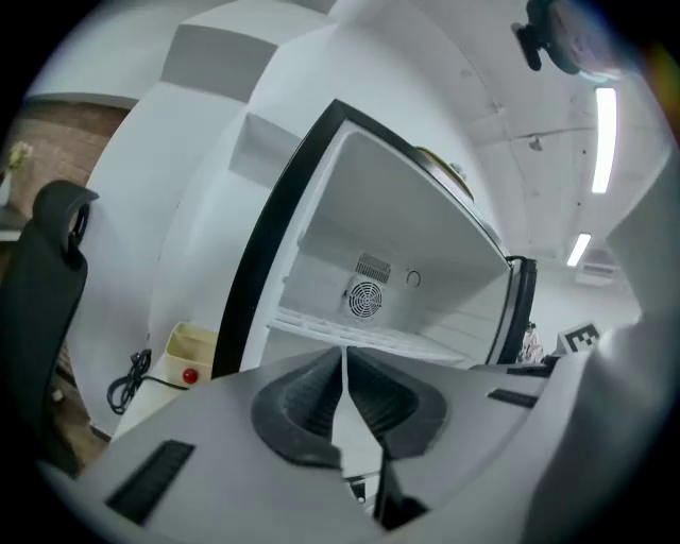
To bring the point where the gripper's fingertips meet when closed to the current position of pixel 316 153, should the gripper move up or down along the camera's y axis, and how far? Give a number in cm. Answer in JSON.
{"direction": "up", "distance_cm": 14.1}

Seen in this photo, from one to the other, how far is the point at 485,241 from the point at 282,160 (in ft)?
2.150

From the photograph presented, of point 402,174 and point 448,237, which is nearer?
point 402,174

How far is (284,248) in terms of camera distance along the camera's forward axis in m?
0.102

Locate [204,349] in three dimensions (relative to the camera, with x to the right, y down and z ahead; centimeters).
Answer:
(-27.3, 15.9, 24.3)

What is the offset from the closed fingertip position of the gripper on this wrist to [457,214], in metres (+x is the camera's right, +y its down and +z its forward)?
(0.132, -0.121, 0.054)

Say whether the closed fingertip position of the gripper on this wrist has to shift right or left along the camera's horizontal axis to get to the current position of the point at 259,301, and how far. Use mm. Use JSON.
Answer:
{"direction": "left", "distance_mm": 62}

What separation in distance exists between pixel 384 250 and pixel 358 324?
0.570ft

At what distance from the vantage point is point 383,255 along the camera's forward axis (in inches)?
13.86

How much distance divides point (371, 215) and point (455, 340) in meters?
0.312

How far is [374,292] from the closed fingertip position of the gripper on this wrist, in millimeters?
244

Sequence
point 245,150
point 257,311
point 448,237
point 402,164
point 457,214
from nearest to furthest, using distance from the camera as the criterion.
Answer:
point 257,311 < point 402,164 < point 457,214 < point 448,237 < point 245,150

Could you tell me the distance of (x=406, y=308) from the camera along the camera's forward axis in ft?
1.249

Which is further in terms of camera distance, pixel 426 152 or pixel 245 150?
pixel 245 150

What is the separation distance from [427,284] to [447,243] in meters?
0.184

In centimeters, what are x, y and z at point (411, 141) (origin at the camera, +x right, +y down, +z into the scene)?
(37.6, -68.3, 68.1)

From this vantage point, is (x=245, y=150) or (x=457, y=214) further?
(x=245, y=150)

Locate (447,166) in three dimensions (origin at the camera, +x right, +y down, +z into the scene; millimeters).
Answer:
(146, -142, 173)

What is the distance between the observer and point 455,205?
0.154 m

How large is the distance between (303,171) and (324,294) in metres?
0.244

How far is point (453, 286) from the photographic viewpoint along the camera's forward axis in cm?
32.2

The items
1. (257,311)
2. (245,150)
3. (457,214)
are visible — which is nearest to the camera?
(257,311)

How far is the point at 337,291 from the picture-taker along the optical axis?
322mm

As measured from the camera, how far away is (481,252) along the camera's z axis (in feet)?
0.678

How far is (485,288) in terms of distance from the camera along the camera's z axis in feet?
0.830

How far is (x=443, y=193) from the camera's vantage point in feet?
0.481

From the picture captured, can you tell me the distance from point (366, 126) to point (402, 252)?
0.266 meters
